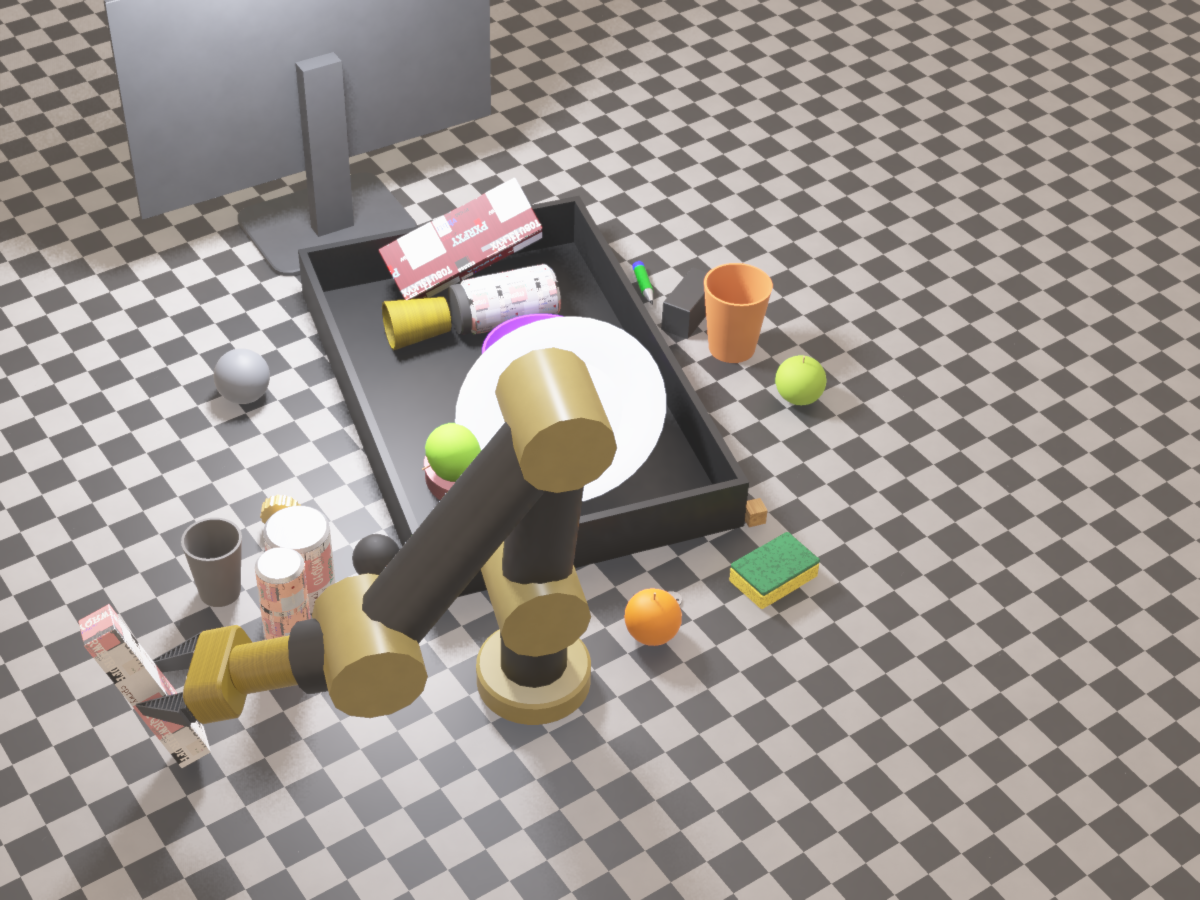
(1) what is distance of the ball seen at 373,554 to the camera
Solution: 2.17 meters
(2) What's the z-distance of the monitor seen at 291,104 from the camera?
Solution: 2.54 meters
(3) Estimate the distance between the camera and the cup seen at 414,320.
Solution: 2.47 meters
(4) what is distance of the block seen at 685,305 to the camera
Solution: 2.52 meters
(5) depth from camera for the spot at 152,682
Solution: 1.92 meters
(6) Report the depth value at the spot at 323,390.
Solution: 2.45 meters
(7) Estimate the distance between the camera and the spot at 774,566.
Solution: 2.21 meters
